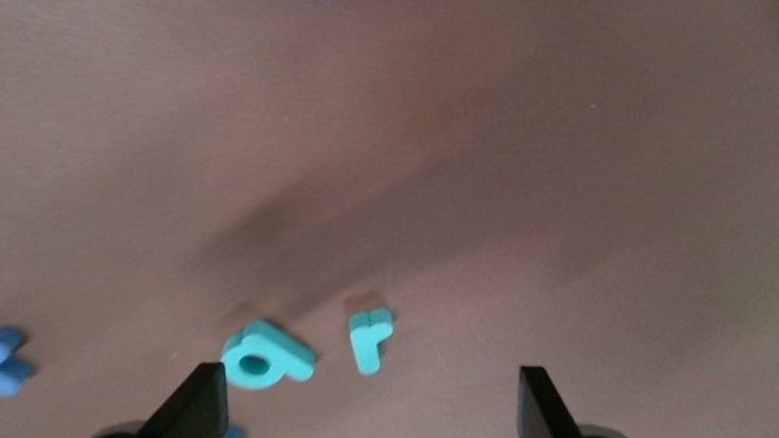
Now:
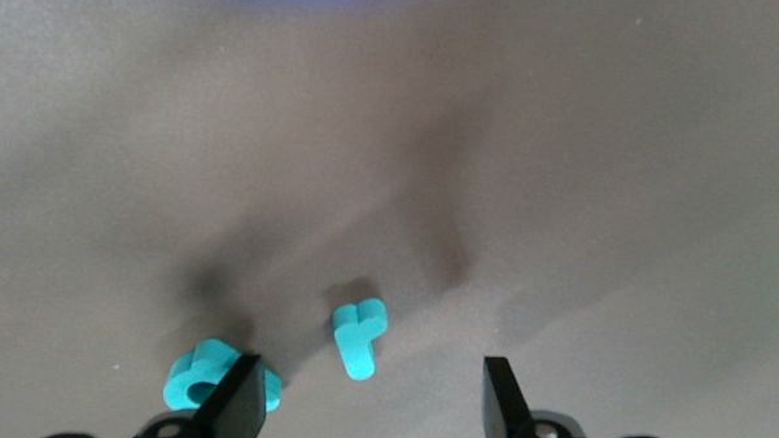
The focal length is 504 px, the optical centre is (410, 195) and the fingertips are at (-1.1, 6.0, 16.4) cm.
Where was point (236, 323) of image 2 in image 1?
[278, 307]
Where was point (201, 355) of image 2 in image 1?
[250, 332]
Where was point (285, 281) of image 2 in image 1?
[318, 269]
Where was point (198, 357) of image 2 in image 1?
[247, 333]
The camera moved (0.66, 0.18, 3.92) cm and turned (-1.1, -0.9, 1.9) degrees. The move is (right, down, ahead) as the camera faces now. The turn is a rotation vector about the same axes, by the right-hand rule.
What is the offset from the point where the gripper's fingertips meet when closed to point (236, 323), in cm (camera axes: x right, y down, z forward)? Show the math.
Same point in image 1: (278, 307)
Lens distortion: small
Without the rotation = (278, 307) rotated by (1.1, 0.9, -1.9) degrees = (291, 301)
Disparity in x = 291 - 236 = 55 px
Pixels from centre = 291 - 410 = -119 px
Depth = (focal length · move right - pixels from centre · move ahead) / disparity = (504 · 0.66 - (-119) · 3.92) / 55 = (332.64 - (-466.48)) / 55 = 799.12 / 55 = 14.5 cm
Right of the camera = (x - centre x) · depth / focal length = (236 - 410) · 14.5 / 504 = -5.0 cm
Down from the camera = (y - centre y) · depth / focal length = (323 - 195) · 14.5 / 504 = 3.7 cm
Offset = (right, down, depth) - fingertips = (-5.0, 3.7, 14.5) - (-1.1, 6.0, 16.4) = (-3.9, -2.3, -1.9) cm
Would closing now pinch that exact spot? no
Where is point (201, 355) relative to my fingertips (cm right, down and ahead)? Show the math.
Same point in image 1: (250, 332)
Lens distortion: small
Without the rotation = (250, 332) rotated by (1.1, 0.9, -1.9) degrees = (264, 326)
Disparity in x = 264 - 201 = 63 px
Pixels from centre = 264 - 410 = -146 px
Depth = (focal length · move right - pixels from centre · move ahead) / disparity = (504 · 0.66 - (-146) · 3.92) / 63 = (332.64 - (-572.32)) / 63 = 904.96 / 63 = 14.4 cm
Right of the camera = (x - centre x) · depth / focal length = (201 - 410) · 14.4 / 504 = -6.0 cm
Down from the camera = (y - centre y) · depth / focal length = (355 - 195) · 14.4 / 504 = 4.6 cm
Offset = (right, down, depth) - fingertips = (-6.0, 4.6, 14.4) - (-1.1, 6.0, 16.4) = (-4.9, -1.4, -2.0) cm
Would closing now pinch that exact spot? maybe
